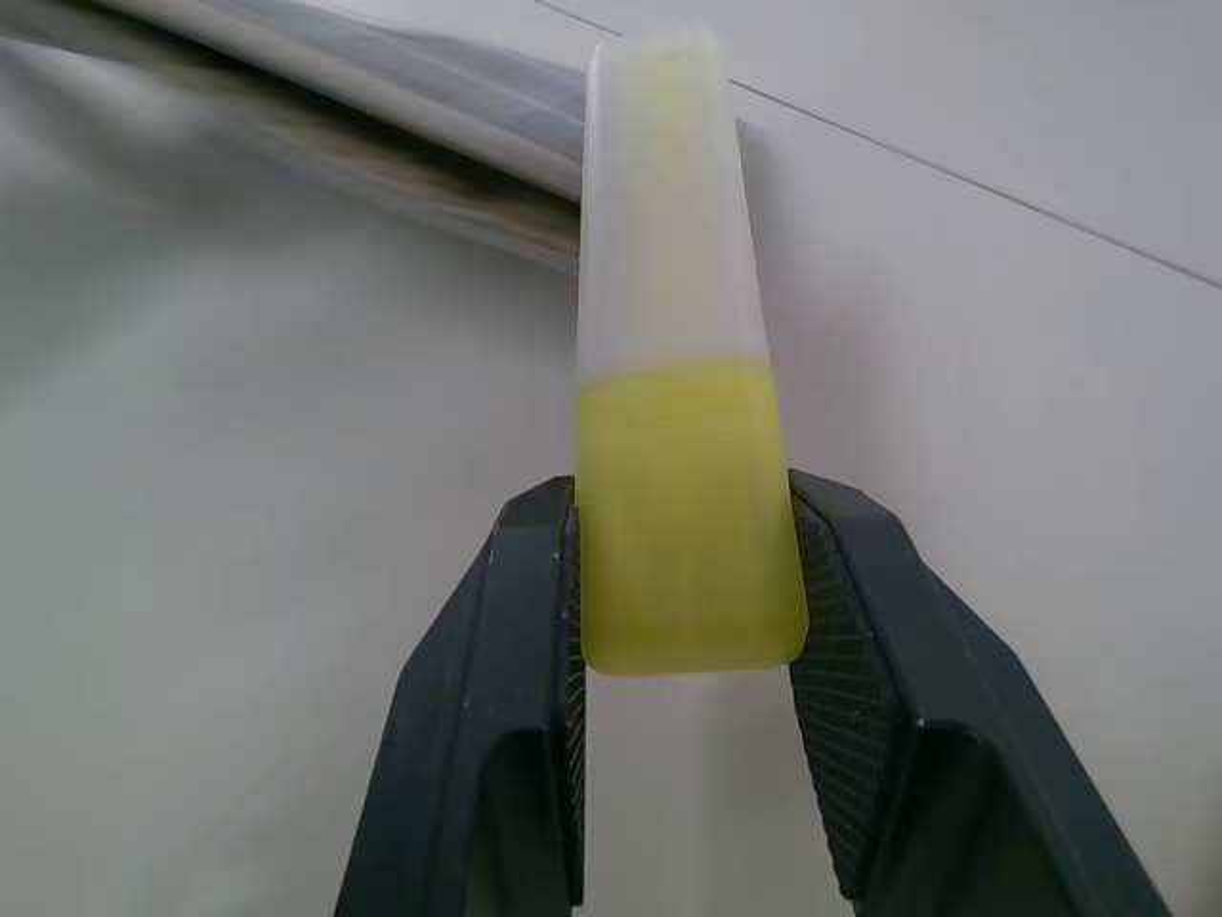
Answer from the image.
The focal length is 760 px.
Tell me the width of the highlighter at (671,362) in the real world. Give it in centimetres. 2.4 centimetres
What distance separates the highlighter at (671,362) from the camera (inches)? 3.7 inches
